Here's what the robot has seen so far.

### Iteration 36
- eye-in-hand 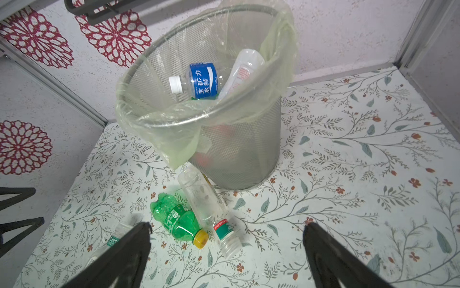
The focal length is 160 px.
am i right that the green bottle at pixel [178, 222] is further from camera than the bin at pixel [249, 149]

Yes

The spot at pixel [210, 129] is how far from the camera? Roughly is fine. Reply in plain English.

From where the picture was taken, the spot at pixel [210, 129] is about 186 millimetres away.

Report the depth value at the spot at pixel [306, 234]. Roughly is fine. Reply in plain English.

From the viewpoint of this photo, the spot at pixel [306, 234] is 93 millimetres away.

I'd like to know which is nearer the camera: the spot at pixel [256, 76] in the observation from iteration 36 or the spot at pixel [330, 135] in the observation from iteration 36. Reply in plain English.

In the depth comparison of the spot at pixel [256, 76] in the observation from iteration 36 and the spot at pixel [330, 135] in the observation from iteration 36, the closer one is the spot at pixel [256, 76] in the observation from iteration 36.


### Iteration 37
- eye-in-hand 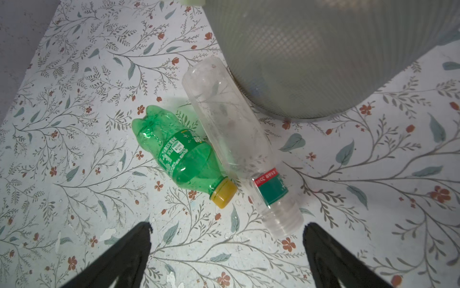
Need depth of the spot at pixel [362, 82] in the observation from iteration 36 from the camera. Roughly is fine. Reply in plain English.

The camera sees the spot at pixel [362, 82] in the observation from iteration 36 at a depth of 462 millimetres.

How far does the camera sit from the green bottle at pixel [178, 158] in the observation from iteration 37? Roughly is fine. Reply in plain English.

The depth at the green bottle at pixel [178, 158] in the observation from iteration 37 is 180 millimetres.

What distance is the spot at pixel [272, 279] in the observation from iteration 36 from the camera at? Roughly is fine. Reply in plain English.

Relative to the camera, the spot at pixel [272, 279] in the observation from iteration 36 sits at a depth of 297 millimetres.

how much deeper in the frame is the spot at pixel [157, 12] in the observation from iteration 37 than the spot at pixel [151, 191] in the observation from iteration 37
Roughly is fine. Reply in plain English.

The distance from the camera to the spot at pixel [157, 12] in the observation from iteration 37 minus the distance to the spot at pixel [151, 191] in the observation from iteration 37 comes out to 98 millimetres.

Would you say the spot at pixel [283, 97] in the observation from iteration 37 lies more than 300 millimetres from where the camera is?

No

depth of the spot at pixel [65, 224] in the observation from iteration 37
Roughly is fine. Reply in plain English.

The image puts the spot at pixel [65, 224] in the observation from iteration 37 at a depth of 272 millimetres.

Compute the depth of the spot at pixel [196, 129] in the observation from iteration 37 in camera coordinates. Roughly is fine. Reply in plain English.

The image puts the spot at pixel [196, 129] in the observation from iteration 37 at a depth of 254 millimetres.

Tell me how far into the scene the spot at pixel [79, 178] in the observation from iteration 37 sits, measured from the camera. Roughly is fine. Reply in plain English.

The spot at pixel [79, 178] in the observation from iteration 37 sits 288 millimetres from the camera.

